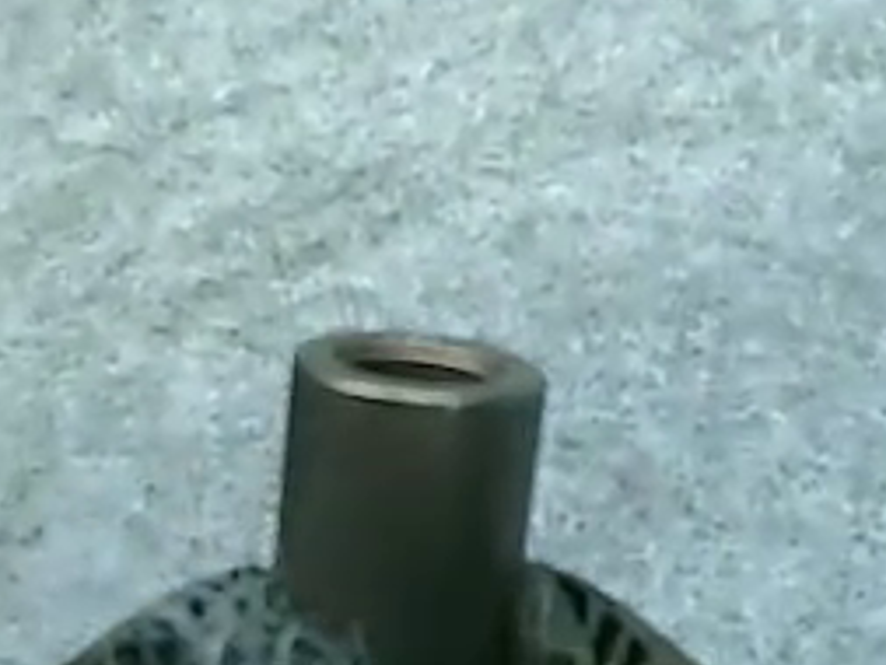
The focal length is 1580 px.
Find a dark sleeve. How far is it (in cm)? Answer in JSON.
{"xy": [411, 491], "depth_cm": 10.4}
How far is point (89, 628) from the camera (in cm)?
17.1
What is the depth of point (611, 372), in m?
0.178
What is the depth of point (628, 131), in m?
0.188
